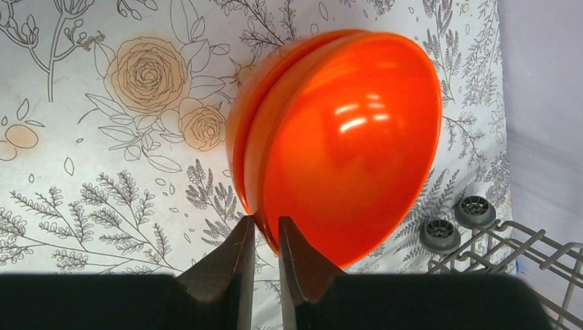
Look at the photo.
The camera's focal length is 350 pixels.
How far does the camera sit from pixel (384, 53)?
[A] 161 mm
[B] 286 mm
[A]
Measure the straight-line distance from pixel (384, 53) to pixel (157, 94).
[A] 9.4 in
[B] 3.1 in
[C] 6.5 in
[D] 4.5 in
[D]
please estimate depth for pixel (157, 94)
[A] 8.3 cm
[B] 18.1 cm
[B]
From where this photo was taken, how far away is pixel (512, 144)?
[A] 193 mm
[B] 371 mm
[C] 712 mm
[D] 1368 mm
[B]
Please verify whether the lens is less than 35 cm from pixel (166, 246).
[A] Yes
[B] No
[A]
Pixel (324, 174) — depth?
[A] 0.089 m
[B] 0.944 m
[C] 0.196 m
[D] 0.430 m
[C]
